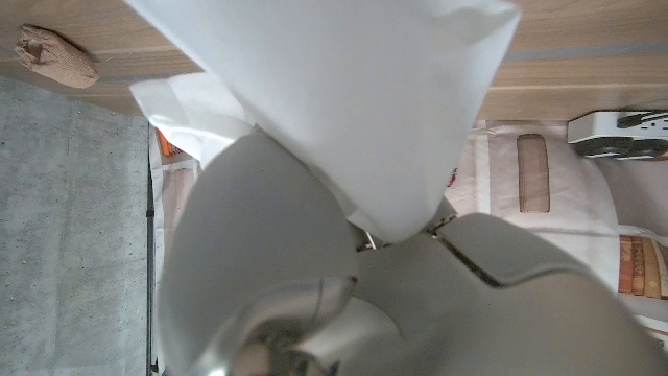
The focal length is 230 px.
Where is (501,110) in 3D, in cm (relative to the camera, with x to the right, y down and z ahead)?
(36.3, -16.2, 48.9)

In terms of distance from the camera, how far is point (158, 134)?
2.823 feet

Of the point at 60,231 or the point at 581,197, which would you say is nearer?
the point at 581,197

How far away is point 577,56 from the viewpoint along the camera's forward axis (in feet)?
0.989

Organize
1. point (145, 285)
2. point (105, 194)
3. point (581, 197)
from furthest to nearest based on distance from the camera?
point (145, 285) > point (105, 194) > point (581, 197)

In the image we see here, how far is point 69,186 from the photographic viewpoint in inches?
27.71

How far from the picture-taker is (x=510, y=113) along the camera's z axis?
1.623 ft

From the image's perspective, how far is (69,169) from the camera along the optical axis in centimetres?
70.2

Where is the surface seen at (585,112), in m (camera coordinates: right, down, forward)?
(0.507, -0.149, 0.460)

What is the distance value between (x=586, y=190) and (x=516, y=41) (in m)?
0.394

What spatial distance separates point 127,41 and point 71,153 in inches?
23.13

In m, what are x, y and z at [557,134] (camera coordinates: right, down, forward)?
(0.504, -0.121, 0.511)

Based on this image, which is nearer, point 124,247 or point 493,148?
point 493,148

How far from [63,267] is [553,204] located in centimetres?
131.0

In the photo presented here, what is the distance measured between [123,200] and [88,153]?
6.79 inches

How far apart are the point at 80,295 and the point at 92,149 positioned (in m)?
0.429

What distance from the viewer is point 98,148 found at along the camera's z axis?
76.3 centimetres

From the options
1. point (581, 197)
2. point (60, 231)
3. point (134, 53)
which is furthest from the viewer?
point (60, 231)

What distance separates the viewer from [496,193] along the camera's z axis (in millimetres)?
530

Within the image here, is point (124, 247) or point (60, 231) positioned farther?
point (124, 247)

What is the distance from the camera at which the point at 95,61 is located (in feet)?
1.450

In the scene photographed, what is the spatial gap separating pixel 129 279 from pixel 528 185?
1275 millimetres

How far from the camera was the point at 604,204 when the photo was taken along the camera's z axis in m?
0.467
